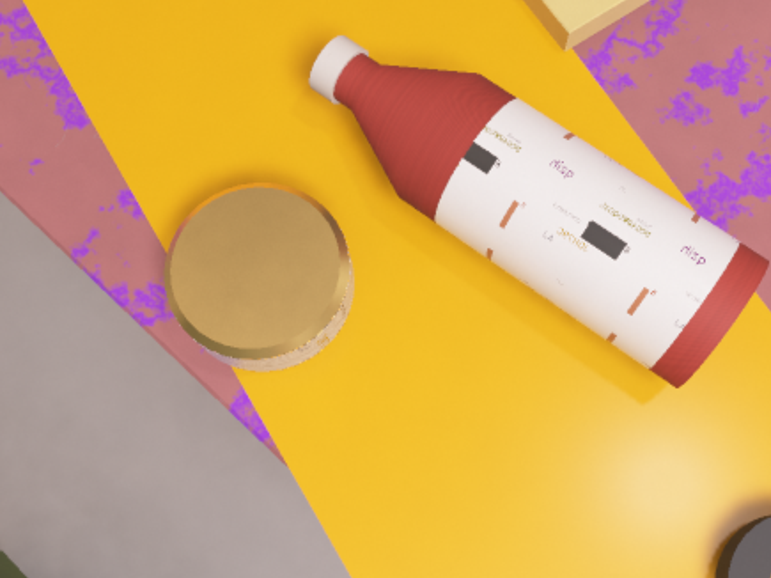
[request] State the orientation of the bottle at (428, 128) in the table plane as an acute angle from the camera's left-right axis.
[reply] about 37°
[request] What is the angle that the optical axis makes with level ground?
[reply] about 73°
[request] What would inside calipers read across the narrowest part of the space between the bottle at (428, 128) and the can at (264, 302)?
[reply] about 30 millimetres
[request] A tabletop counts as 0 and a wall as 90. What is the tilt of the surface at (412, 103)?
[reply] about 28°
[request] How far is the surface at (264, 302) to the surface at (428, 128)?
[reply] about 106 millimetres
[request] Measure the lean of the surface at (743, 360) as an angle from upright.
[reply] about 90°
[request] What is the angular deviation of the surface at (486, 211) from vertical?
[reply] about 41°
